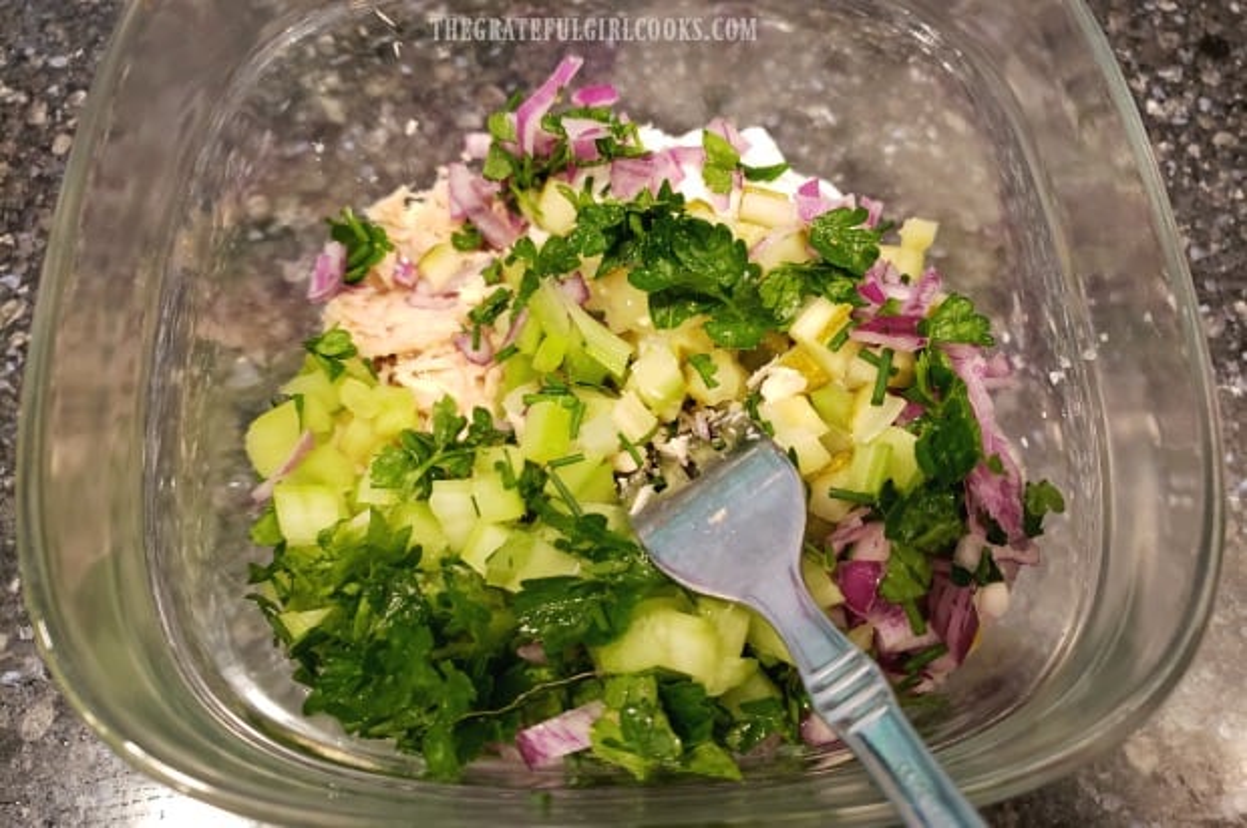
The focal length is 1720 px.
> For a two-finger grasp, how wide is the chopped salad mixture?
It measures about 13.3 cm.
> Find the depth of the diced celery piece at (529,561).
28.5 cm from the camera.
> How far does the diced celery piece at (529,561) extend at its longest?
Somewhere around 1.4 cm.
